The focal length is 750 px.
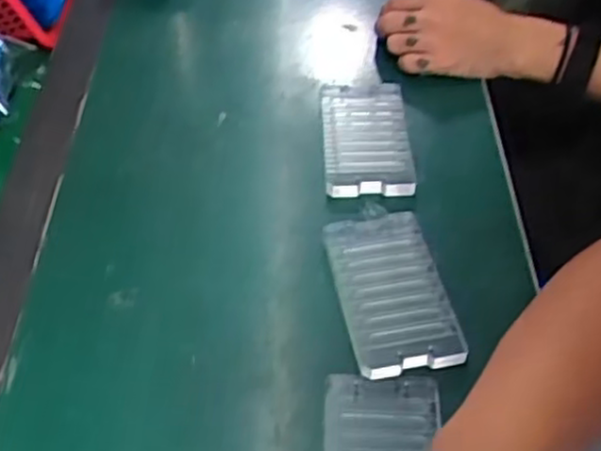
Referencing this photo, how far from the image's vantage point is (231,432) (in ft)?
1.47

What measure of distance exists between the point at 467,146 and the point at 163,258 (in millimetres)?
262

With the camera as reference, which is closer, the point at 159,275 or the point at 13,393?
the point at 13,393

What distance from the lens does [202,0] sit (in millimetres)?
783

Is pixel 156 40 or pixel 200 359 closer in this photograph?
pixel 200 359

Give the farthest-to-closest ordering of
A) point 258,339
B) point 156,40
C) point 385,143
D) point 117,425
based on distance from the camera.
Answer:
point 156,40
point 385,143
point 258,339
point 117,425

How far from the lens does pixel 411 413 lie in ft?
1.45

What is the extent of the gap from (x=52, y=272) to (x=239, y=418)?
176 mm

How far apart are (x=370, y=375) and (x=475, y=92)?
0.34 metres

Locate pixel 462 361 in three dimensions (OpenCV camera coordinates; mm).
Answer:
(102, 86, 473)

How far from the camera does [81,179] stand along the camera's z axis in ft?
1.96

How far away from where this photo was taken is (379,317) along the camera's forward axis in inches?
19.13

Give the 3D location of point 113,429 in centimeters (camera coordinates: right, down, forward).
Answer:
(-11.1, 12.1, 44.6)

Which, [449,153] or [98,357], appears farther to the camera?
[449,153]

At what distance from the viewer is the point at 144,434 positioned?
44.4 centimetres

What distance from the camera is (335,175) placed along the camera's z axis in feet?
1.90

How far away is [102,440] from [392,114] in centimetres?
34.6

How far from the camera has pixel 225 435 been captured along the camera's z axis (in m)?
0.45

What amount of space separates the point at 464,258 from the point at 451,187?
0.07 meters

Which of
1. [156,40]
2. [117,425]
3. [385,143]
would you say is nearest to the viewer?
[117,425]

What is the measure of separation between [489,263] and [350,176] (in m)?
0.12

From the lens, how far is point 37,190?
58.1 cm

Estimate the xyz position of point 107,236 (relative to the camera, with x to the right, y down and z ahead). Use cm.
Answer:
(-14.1, 0.8, 55.1)
